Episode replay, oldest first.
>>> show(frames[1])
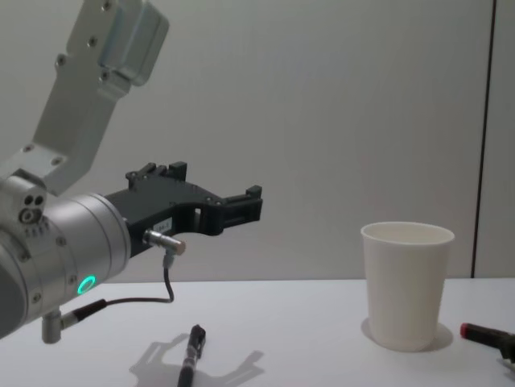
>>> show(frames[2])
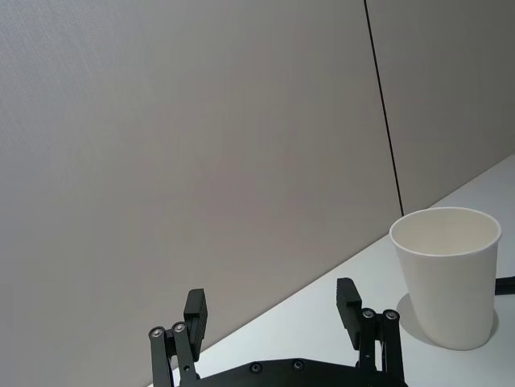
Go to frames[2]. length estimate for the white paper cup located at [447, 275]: 12.6 cm
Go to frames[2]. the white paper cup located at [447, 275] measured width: 7.5 cm
